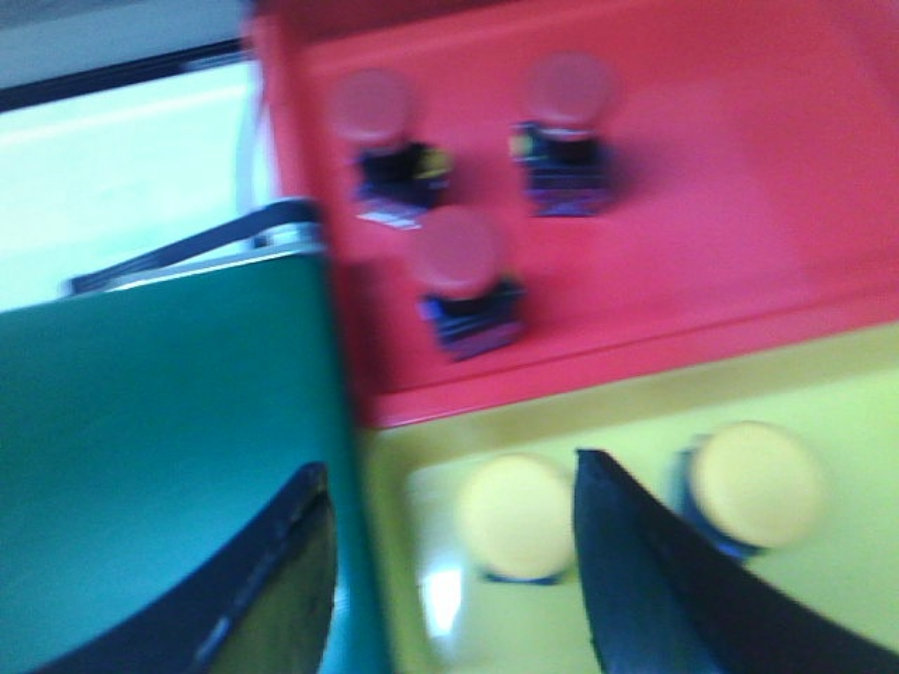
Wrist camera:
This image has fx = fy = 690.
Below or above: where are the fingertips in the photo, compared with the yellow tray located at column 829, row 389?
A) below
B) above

A

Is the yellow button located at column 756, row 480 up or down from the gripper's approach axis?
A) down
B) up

A

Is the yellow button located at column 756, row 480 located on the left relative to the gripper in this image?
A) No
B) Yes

A

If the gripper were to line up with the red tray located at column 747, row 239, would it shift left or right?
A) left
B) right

B

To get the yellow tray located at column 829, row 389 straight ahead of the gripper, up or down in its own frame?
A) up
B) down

B

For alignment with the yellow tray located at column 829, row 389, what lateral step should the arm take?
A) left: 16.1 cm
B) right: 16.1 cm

B

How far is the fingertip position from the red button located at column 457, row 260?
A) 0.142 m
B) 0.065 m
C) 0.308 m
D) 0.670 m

A

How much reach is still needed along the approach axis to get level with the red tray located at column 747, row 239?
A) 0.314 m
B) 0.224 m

B

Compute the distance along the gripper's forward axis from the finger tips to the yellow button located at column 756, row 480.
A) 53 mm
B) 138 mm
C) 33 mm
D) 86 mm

D

